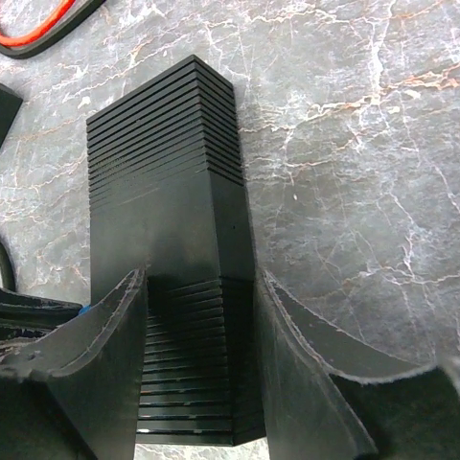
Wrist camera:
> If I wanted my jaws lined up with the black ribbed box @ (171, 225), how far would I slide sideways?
1.1 centimetres to the left
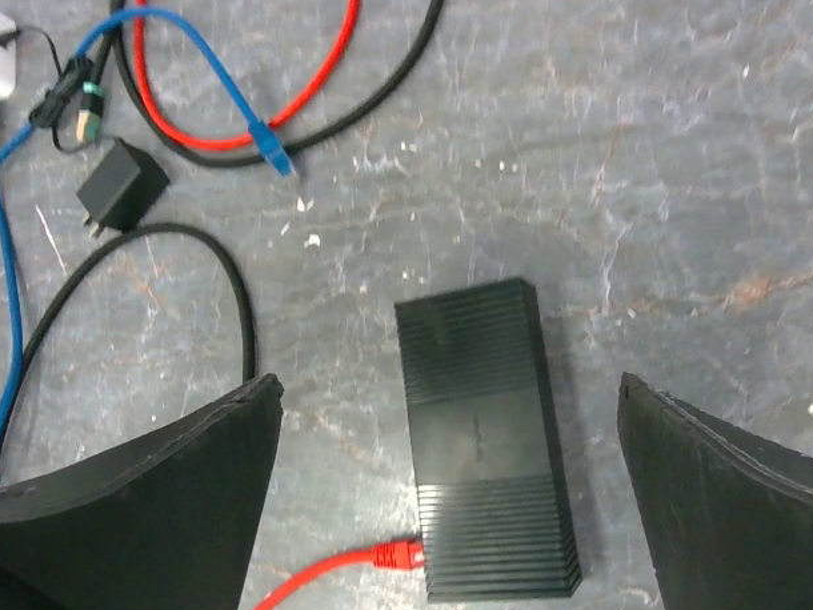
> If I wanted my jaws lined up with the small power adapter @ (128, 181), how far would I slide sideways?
20.7 centimetres to the left
